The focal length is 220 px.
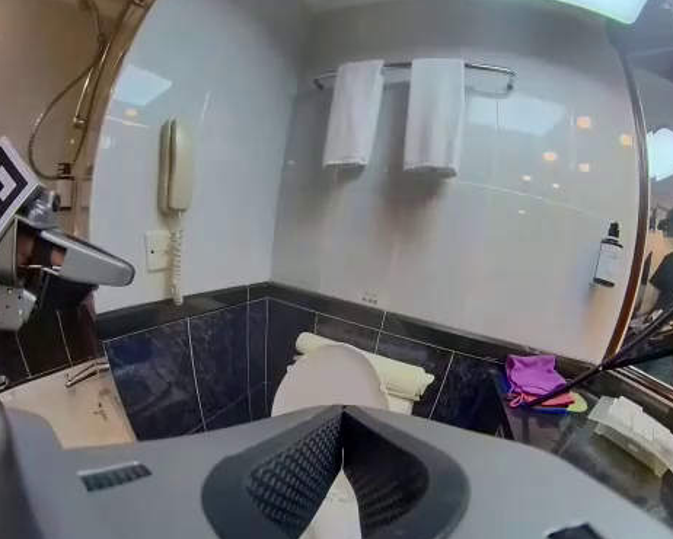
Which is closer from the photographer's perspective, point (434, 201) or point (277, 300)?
point (434, 201)

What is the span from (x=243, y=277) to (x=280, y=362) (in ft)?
1.295

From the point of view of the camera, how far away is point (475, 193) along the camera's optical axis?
20.57 inches

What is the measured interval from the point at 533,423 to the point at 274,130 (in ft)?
3.635

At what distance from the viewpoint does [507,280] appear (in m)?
0.497

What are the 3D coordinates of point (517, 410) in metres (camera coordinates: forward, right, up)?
(0.342, 0.406, -0.303)

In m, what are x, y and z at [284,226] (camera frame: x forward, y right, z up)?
(0.797, -0.189, 0.159)

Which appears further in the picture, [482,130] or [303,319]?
[303,319]

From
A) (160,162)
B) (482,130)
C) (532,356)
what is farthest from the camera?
(482,130)

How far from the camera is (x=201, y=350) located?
1.958 ft

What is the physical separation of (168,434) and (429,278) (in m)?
0.930

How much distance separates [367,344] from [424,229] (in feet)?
1.306

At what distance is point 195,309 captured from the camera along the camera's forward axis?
0.567 metres

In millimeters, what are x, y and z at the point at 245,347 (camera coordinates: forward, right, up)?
(774, -350, -291)

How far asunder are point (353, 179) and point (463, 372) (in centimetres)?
67.9

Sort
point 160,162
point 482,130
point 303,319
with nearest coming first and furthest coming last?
point 160,162, point 482,130, point 303,319

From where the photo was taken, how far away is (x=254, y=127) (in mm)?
636

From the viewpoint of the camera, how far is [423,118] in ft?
1.600

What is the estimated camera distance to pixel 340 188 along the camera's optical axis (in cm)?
69.1

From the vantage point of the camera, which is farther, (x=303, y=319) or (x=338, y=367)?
(x=303, y=319)

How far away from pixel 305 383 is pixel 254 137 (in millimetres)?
762

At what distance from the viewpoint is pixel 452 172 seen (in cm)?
46.2

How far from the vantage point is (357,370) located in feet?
1.634
